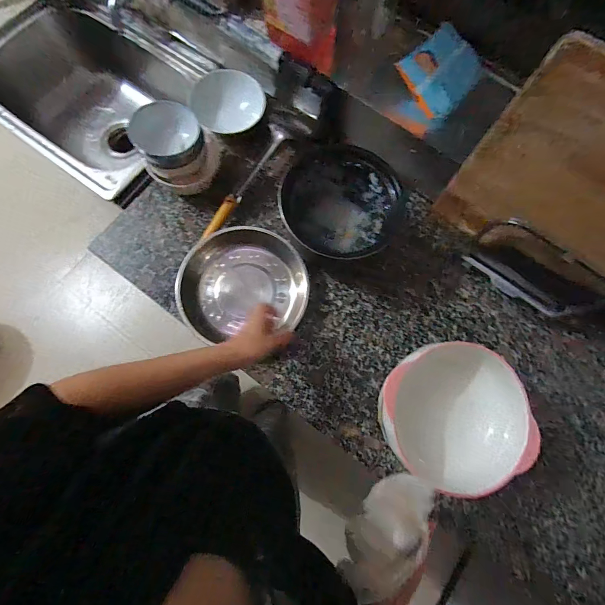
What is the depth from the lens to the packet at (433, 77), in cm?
55.2
